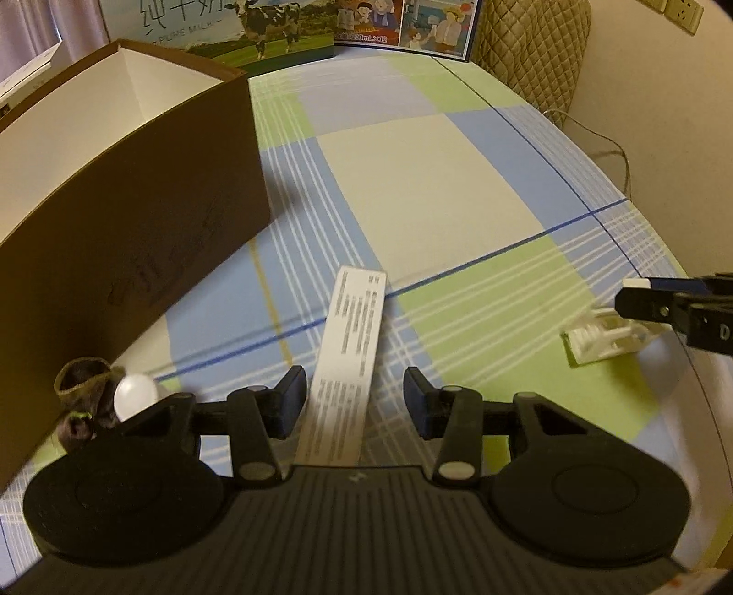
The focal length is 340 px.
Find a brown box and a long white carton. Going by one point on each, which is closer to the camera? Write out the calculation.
Brown box: at (138, 205), depth ≈ 12.9 cm
Long white carton: at (348, 362), depth ≈ 17.0 cm
Depths: 12.9 < 17.0
Answer: brown box
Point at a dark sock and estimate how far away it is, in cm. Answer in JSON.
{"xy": [83, 389], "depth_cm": 12.0}
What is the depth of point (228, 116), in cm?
13.9
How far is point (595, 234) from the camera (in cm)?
24.1
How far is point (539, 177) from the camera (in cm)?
26.9
